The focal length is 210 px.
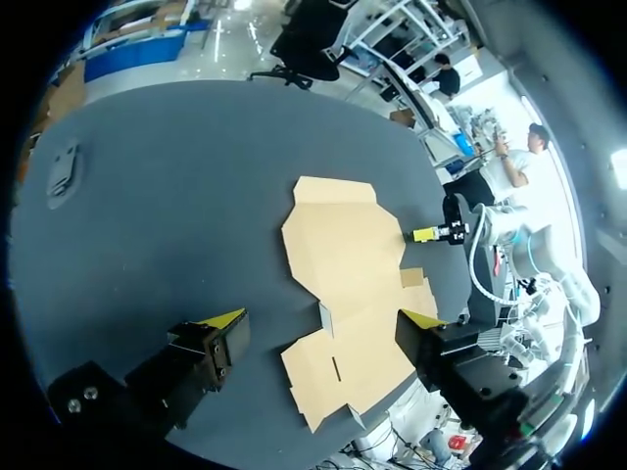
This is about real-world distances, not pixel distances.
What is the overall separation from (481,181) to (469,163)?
2.881 m

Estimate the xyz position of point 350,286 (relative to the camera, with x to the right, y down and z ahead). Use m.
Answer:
(0.042, 0.067, 0.305)

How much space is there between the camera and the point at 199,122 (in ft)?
0.766

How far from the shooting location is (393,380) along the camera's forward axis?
0.991ft

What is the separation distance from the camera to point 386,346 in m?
0.317

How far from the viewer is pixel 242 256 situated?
23.2 cm

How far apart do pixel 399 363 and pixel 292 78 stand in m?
1.859

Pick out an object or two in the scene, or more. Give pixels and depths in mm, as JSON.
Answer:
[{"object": "box", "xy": [342, 273], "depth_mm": 302}]

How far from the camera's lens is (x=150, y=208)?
177 mm

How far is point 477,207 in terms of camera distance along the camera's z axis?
1.251 feet

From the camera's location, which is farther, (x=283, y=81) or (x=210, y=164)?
(x=283, y=81)

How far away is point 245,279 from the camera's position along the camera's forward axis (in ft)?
0.742

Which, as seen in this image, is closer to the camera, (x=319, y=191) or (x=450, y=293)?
(x=319, y=191)

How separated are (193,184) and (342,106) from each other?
1.378ft

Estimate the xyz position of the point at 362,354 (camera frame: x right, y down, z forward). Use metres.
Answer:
(0.064, 0.178, 0.286)

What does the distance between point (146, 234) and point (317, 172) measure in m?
0.273

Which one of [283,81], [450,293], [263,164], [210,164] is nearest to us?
[210,164]

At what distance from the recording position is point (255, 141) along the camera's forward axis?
281mm
